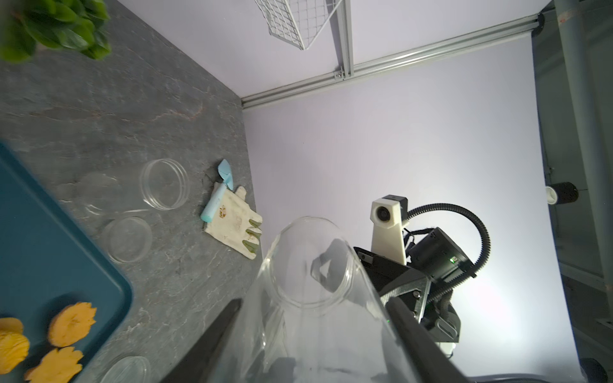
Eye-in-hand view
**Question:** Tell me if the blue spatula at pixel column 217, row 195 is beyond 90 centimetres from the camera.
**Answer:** No

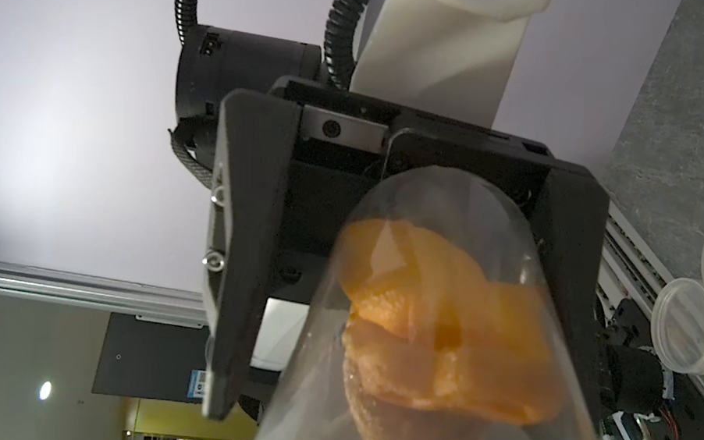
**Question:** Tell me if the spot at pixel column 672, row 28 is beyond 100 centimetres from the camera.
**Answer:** No

